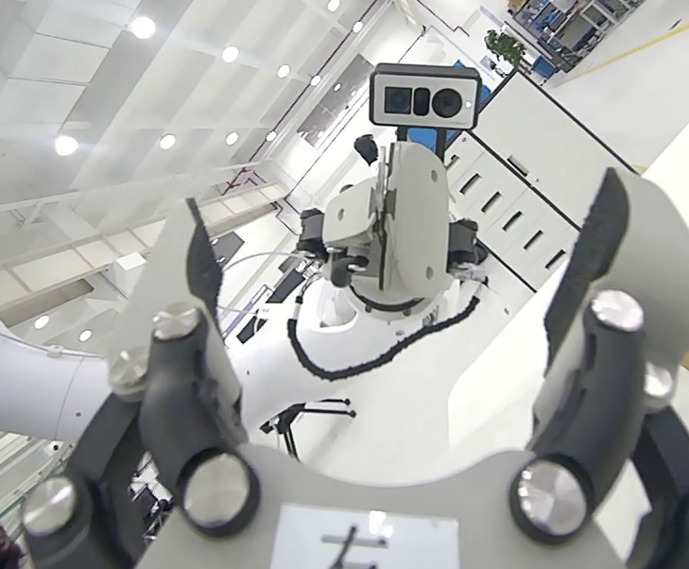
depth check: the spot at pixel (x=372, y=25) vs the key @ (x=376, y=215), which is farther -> The spot at pixel (x=372, y=25), by depth.
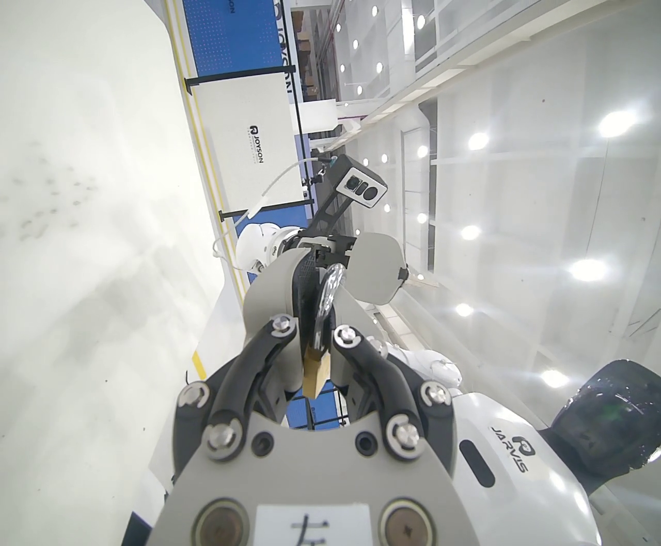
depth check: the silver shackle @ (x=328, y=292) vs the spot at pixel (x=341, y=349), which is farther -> The silver shackle @ (x=328, y=292), by depth.
